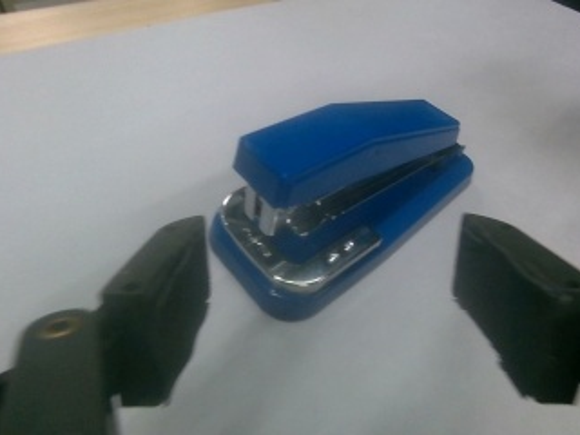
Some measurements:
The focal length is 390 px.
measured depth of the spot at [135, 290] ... 0.06 metres
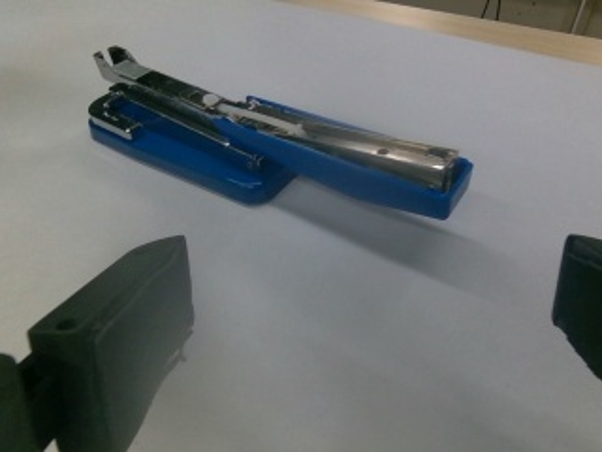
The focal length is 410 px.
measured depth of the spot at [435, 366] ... 0.13 metres
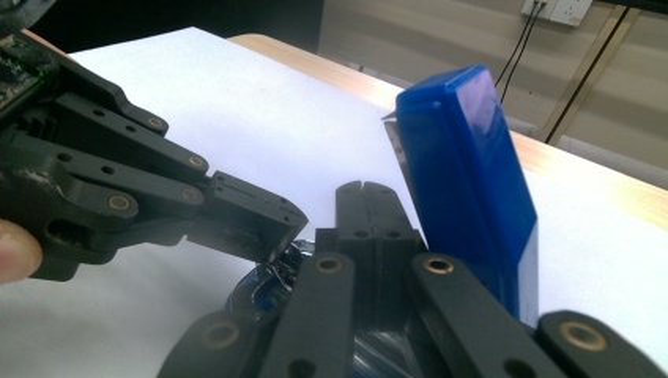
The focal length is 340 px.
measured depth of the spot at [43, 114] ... 0.10 metres
